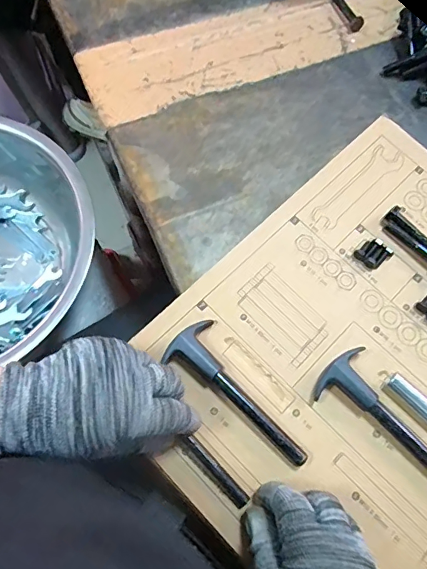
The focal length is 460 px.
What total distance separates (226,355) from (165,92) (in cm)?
28.8

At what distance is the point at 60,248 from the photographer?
0.641 metres

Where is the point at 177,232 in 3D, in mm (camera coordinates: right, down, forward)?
(-33, -48, 420)

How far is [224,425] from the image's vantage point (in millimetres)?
346

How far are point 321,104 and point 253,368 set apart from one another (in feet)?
0.960

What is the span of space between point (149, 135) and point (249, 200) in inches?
4.79

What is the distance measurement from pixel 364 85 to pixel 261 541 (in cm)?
44.7

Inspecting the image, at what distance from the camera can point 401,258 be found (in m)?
0.403

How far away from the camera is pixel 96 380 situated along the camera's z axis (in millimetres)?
275

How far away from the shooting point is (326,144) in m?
0.458

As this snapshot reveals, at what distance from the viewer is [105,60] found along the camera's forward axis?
48.8 cm

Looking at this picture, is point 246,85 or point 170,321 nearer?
point 170,321

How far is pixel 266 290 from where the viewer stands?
387 millimetres

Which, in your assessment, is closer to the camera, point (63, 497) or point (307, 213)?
point (63, 497)

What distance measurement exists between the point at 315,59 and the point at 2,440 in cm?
47.6

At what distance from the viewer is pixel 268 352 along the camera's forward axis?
1.204 feet

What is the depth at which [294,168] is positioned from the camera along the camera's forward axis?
1.472 feet

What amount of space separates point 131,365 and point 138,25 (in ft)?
1.351

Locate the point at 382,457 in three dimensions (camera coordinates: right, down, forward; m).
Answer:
(0.127, 0.130, 0.344)

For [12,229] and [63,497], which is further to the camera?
[12,229]

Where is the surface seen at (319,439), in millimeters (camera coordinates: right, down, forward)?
(80, 117, 345)

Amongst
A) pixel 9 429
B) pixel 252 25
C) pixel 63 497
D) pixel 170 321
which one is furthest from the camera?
pixel 252 25

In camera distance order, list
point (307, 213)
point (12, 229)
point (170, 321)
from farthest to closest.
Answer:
1. point (12, 229)
2. point (307, 213)
3. point (170, 321)
